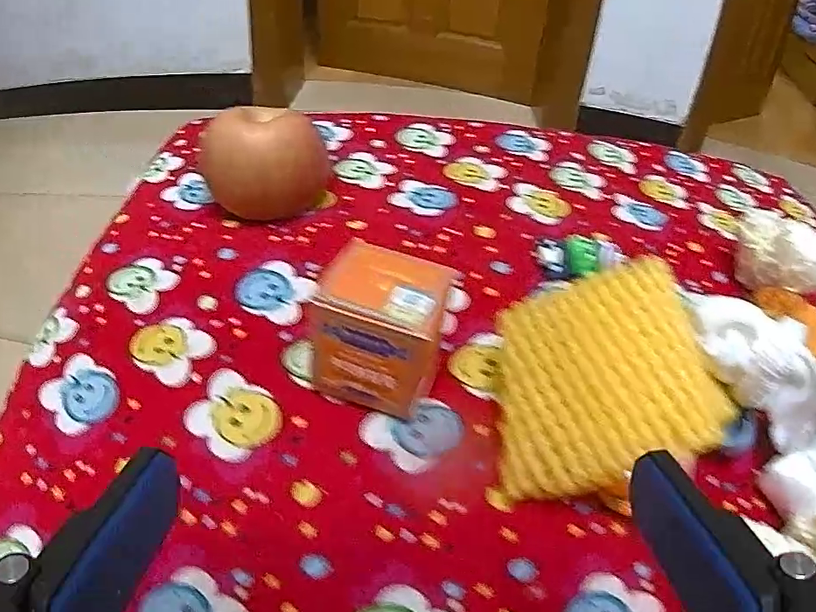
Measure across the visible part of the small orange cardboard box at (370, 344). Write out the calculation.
Actual size ~ 6.0 cm
Endpoints: (353, 400), (399, 252)
Apparent size = sqrt((399 - 353)**2 + (400 - 252)**2) = 155 px
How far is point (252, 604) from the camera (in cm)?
15.6
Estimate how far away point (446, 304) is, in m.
0.199
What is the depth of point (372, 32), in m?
1.661
